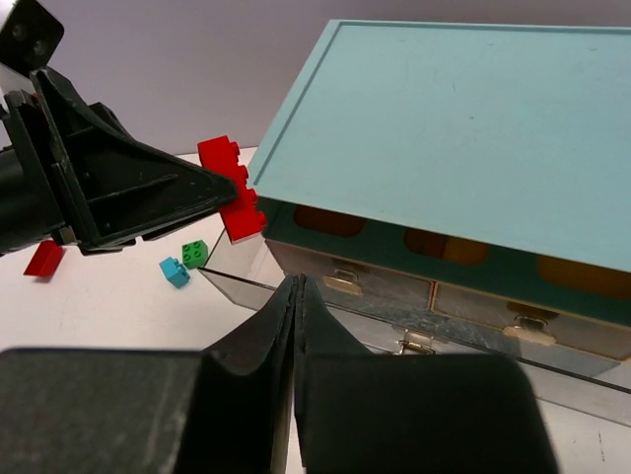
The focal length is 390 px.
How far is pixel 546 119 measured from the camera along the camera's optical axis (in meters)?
0.289

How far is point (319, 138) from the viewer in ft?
1.064

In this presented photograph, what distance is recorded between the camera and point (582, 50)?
1.042 ft

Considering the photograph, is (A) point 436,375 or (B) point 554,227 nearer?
(A) point 436,375

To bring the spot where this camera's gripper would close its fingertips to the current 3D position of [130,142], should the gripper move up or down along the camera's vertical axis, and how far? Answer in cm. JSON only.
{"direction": "up", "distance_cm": 7.2}

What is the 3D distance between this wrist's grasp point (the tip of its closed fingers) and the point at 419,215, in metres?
0.146

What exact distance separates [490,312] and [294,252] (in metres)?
0.186

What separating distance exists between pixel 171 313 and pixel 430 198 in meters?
0.405

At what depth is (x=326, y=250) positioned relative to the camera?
353 millimetres

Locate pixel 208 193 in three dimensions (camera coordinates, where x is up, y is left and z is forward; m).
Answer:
(0.029, 0.062, 0.223)

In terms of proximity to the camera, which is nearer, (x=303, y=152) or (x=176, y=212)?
(x=176, y=212)

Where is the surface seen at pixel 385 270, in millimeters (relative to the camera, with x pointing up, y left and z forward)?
(-24, -60, 339)

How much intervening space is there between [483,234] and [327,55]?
0.789 feet

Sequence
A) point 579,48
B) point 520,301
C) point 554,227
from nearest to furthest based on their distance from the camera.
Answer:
point 554,227 < point 520,301 < point 579,48

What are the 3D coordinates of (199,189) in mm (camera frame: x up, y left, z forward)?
(31, 67, 223)

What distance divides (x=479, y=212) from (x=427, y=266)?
0.079 meters

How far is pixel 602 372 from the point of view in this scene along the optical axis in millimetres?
358

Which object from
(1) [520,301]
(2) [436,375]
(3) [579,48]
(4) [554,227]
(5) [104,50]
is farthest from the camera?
(5) [104,50]

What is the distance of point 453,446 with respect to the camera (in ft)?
0.095

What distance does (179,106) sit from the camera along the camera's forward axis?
0.601 meters

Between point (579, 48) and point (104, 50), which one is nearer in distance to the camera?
point (579, 48)

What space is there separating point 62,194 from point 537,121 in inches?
12.69

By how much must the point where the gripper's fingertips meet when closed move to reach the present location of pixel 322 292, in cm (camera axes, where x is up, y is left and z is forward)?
(-4.1, -1.4, 29.7)

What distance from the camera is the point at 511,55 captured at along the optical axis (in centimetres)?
33.1

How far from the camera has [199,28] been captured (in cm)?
49.3

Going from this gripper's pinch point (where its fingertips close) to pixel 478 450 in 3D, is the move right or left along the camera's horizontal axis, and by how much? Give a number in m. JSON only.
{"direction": "right", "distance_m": 0.019}

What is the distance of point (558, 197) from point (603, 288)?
0.085m
